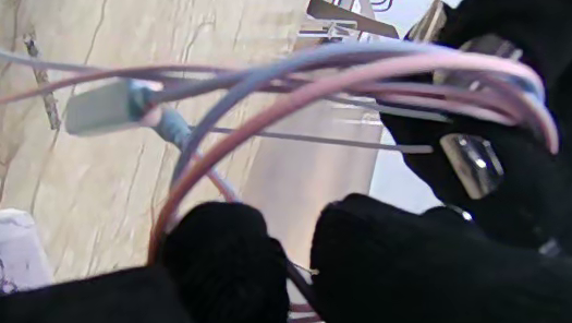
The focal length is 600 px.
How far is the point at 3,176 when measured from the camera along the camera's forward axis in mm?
271

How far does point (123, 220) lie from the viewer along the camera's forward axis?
0.393 metres

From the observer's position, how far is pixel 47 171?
1.001 feet

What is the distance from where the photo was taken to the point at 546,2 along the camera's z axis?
0.343 feet

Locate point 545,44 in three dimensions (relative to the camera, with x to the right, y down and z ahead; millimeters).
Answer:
(45, -20, 105)

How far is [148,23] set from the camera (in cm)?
39.8

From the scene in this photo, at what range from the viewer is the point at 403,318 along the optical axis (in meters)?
0.084

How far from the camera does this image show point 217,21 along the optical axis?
1.714 feet

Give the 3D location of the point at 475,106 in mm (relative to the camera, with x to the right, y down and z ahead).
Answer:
(32, -9, 103)

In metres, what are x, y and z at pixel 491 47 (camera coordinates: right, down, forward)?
(0.035, -0.019, 0.105)

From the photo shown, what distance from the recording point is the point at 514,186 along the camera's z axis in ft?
0.345

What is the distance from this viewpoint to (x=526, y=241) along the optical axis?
0.108 meters
